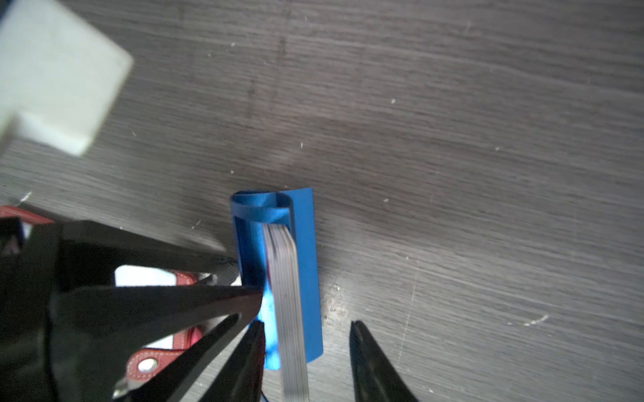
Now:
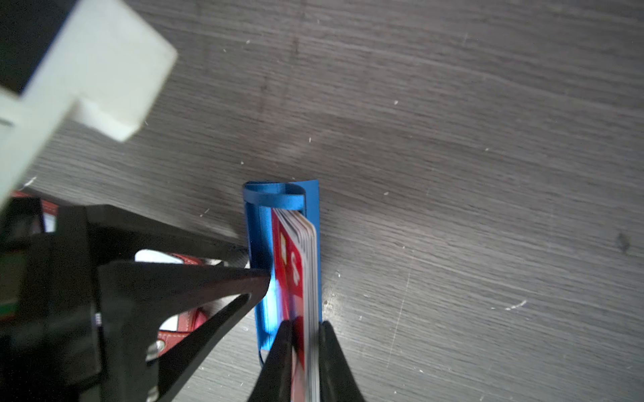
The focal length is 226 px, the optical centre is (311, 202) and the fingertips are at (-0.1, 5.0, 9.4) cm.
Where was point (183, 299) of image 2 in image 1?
[157, 326]
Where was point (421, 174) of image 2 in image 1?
[424, 178]
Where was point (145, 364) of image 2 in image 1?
[113, 401]
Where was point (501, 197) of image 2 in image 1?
[515, 201]
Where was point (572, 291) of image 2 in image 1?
[602, 304]
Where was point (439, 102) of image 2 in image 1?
[441, 98]
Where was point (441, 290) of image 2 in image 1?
[450, 304]
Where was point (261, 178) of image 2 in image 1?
[252, 187]
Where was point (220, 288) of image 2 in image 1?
[203, 311]
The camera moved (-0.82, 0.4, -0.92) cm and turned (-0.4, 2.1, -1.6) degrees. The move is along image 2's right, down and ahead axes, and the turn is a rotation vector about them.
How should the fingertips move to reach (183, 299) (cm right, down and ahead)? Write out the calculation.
Same point in image 1: (157, 326)
Lens distortion: small
Without the rotation = (157, 326) rotated by (0.4, -2.1, 1.6) degrees = (142, 323)
Disparity in x = 142 − 183 = -41 px
Pixels from centre = 142 − 311 = -169 px
Depth = (focal length × move right − pixels from centre × move ahead) ÷ disparity = (226 × (-0.82) − (-169) × (-0.92)) ÷ (-41) = (-185.32 − 155.48) ÷ (-41) = -340.8 ÷ (-41) = 8.3 cm
Right of the camera ≈ -4.7 cm
Down from the camera ≈ 3.4 cm
From the fingertips = (right, down, depth) − fingertips = (-4.7, 3.4, 8.3) − (-0.1, 5.0, 9.4) = (-4.6, -1.6, -1.1) cm
Would the fingertips close on that exact spot? no
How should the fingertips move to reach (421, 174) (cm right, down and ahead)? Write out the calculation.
Same point in image 1: (424, 178)
Lens distortion: small
Without the rotation = (424, 178) rotated by (0.4, -2.1, 1.6) degrees = (415, 180)
Disparity in x = 415 − 421 = -6 px, too small to triangulate
Depth by eye ≈ 12.8 cm
Right of the camera = (x − centre x) × depth ÷ focal length = (421 − 311) × 12.8 ÷ 226 = 6.2 cm
Down from the camera = (y − centre y) × depth ÷ focal length = (174 − 202) × 12.8 ÷ 226 = -1.6 cm
From the fingertips = (right, down, depth) − fingertips = (6.2, -1.6, 12.8) − (-0.1, 5.0, 9.4) = (6.3, -6.6, 3.4) cm
Would the fingertips close on that exact spot? no
